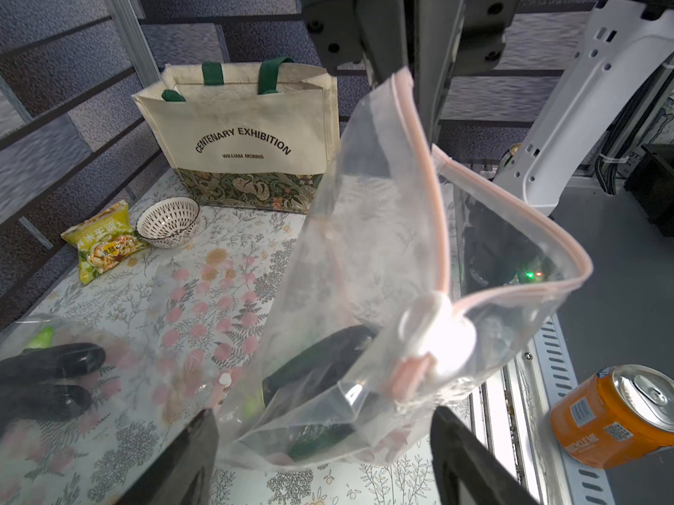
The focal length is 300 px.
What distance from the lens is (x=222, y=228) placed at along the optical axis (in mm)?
602

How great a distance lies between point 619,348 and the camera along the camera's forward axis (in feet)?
1.397

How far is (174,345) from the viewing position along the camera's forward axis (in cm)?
43.8

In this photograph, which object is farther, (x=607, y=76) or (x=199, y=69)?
(x=199, y=69)

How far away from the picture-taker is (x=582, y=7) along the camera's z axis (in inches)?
19.88

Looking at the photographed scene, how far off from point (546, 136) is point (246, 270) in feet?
1.504

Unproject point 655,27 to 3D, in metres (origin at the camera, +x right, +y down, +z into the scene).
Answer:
(0.259, -0.173, 0.259)

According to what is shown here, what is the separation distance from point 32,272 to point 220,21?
22.91 inches

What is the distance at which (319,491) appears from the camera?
32.6cm

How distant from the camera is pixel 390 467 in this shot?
0.340 meters

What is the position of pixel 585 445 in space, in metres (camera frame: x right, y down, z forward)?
(0.247, 0.180, 0.315)

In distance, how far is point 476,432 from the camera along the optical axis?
36.4 centimetres

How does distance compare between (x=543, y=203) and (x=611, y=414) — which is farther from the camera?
(x=543, y=203)

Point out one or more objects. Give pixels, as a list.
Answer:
- white slider (438,342)
- eggplant (317,359)

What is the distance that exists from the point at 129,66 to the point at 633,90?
0.883m

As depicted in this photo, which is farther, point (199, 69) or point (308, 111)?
point (199, 69)

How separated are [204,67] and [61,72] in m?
0.264

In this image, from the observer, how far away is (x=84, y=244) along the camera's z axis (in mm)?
509
